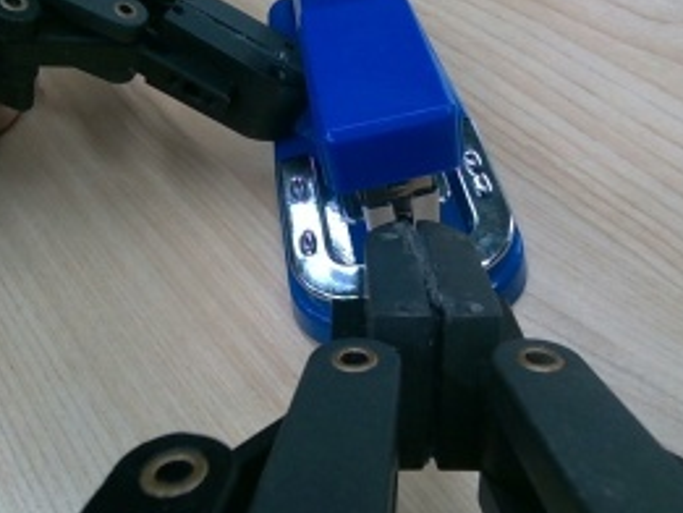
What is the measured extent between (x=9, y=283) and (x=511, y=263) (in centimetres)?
13.7

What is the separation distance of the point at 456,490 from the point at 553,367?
0.058 meters

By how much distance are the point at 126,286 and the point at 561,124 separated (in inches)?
5.18

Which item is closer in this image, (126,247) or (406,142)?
(406,142)

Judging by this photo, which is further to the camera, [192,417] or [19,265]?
[19,265]

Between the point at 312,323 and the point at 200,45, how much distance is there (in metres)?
0.070

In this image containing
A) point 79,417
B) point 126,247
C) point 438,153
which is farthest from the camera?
point 126,247

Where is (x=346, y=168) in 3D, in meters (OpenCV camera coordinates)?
(0.001, -0.014, 0.092)

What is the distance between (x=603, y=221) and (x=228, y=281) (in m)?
0.099

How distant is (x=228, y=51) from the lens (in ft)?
0.438

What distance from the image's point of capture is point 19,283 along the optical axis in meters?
0.164

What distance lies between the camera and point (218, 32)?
13.5 centimetres

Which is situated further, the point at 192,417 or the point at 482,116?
the point at 482,116

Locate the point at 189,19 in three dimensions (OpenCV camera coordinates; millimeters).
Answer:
(-36, -56, 134)

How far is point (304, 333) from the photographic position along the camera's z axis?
0.140 m

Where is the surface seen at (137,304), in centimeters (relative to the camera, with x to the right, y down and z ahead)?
(-5.4, 1.3, 15.3)

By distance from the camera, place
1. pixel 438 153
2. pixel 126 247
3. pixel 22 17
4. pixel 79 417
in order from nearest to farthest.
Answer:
pixel 438 153 < pixel 22 17 < pixel 79 417 < pixel 126 247

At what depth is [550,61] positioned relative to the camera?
178 mm

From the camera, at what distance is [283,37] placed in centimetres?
14.2

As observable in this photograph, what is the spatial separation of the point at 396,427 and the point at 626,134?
134 millimetres

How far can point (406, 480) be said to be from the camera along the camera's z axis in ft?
0.381

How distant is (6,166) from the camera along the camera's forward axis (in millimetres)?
192

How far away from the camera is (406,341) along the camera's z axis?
0.077m
